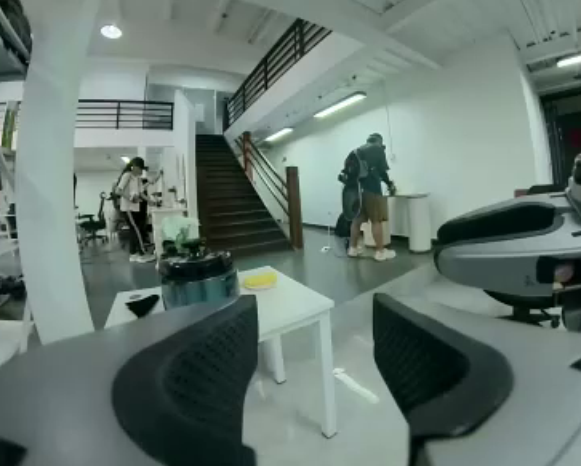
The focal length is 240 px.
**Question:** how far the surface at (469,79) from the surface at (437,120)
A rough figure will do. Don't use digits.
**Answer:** Seventy centimetres.

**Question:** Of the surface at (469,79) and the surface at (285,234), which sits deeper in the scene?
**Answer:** The surface at (285,234).

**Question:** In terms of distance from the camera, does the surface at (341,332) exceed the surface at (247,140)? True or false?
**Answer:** False.

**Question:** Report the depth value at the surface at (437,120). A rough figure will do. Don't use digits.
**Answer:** Two hundred sixty-five centimetres.

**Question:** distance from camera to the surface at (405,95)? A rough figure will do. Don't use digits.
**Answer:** Two hundred ninety-five centimetres.

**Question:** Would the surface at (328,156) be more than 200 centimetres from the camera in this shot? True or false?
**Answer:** True.

